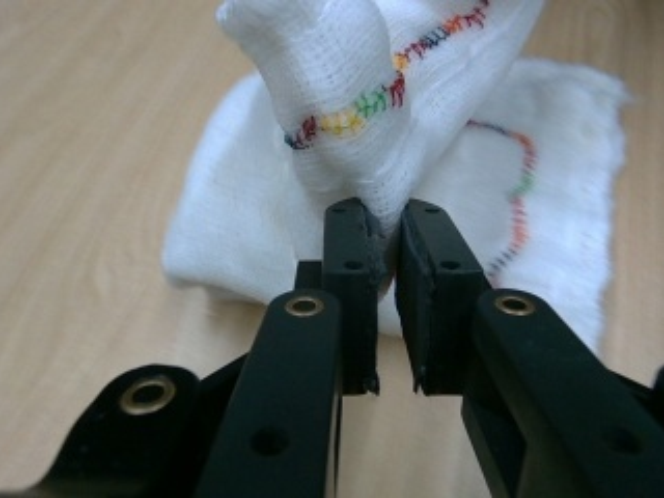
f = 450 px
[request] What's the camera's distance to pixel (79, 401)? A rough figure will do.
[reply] 145 millimetres
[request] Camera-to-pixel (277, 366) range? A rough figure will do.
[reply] 61 millimetres
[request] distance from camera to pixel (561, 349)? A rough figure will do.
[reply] 62 millimetres
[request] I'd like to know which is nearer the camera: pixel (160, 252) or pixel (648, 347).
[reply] pixel (648, 347)
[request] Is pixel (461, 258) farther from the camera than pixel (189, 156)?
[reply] no
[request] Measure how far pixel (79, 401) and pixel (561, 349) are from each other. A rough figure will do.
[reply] 144 millimetres
